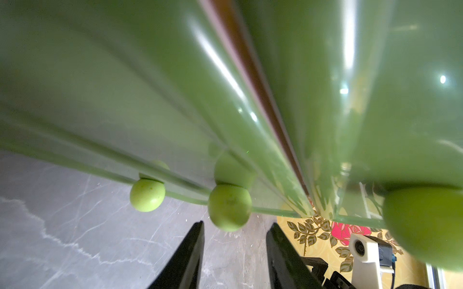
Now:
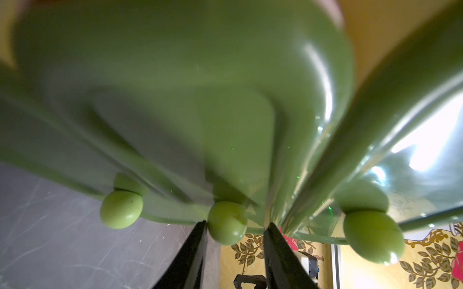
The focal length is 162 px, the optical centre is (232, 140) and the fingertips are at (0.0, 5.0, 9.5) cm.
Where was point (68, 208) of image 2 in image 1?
[116, 195]
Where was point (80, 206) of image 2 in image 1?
[125, 192]
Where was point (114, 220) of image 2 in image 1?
[140, 204]
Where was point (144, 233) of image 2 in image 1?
[189, 213]
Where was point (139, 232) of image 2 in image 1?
[183, 212]
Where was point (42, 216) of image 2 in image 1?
[97, 201]
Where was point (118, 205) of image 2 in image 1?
[139, 192]
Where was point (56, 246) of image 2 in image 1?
[113, 224]
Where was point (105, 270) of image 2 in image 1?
[157, 243]
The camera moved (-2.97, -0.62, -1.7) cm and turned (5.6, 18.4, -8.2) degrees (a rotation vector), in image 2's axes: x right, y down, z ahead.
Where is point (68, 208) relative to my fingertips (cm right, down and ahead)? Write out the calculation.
Match in image 1: (116, 195)
Lens distortion: small
Corrected for the turn = (116, 195) rotated by (-5.6, -18.4, 8.2) degrees = (-13, 210)
Disparity in x = -13 − 68 = -81 px
Pixels from centre = -13 − 232 = -245 px
Depth = (focal length × move right − pixels from centre × move ahead) / disparity = (162 × (-2.97) − (-245) × (-1.7)) / (-81) = (-481.14 − 416.5) / (-81) = -897.64 / (-81) = 11.1 cm
Right of the camera ≈ -11.3 cm
Down from the camera ≈ 4.4 cm
From the fingertips = (right, down, depth) − fingertips = (-11.3, 4.4, 11.1) − (0.0, 5.0, 9.5) = (-11.3, -0.6, 1.6) cm
Is that point where the fingertips would close? no
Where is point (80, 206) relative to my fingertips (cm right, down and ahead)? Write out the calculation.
Match in image 1: (125, 192)
Lens distortion: small
Corrected for the turn = (125, 192) rotated by (-5.6, -18.4, 8.2) degrees = (6, 206)
Disparity in x = 6 − 80 = -74 px
Pixels from centre = 6 − 232 = -226 px
Depth = (focal length × move right − pixels from centre × move ahead) / disparity = (162 × (-2.97) − (-226) × (-1.7)) / (-74) = (-481.14 − 384.2) / (-74) = -865.34 / (-74) = 11.7 cm
Right of the camera ≈ -11.1 cm
Down from the camera ≈ 4.5 cm
From the fingertips = (right, down, depth) − fingertips = (-11.1, 4.5, 11.7) − (0.0, 5.0, 9.5) = (-11.1, -0.5, 2.2) cm
Is that point where the fingertips would close? no
